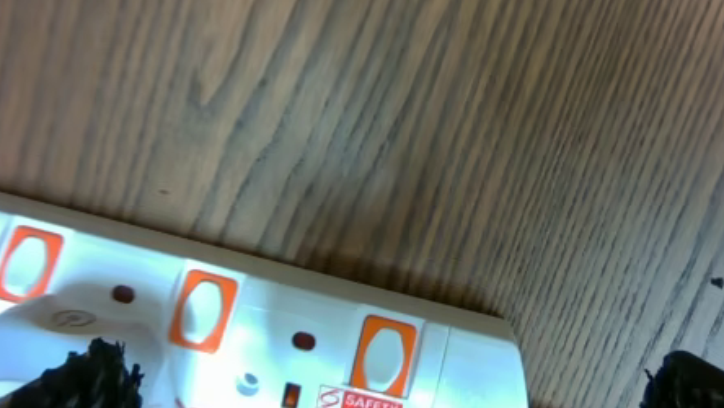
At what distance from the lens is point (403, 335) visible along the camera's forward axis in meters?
0.153

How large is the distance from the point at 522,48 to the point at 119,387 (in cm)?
13.5

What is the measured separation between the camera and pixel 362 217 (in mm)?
171

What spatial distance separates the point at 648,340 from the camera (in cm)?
16.6

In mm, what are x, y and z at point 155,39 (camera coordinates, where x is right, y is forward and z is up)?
(-65, 171, 52)

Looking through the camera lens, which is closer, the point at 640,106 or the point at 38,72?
the point at 640,106

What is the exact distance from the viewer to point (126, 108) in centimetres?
17.6

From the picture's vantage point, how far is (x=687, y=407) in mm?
84

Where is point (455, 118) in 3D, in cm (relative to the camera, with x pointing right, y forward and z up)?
(3.0, 16.2, 2.7)

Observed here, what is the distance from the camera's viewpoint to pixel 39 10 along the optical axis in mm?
176

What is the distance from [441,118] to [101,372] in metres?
0.113

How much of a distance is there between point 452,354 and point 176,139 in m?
0.109

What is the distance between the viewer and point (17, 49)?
17.8 centimetres

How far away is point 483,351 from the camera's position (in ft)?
0.493

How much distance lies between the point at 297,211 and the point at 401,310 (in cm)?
4.7

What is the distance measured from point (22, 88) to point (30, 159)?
0.91 inches

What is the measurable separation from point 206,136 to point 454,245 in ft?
0.286

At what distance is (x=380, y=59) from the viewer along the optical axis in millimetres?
163

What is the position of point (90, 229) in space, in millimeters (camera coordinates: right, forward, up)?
(-82, 168, -8)
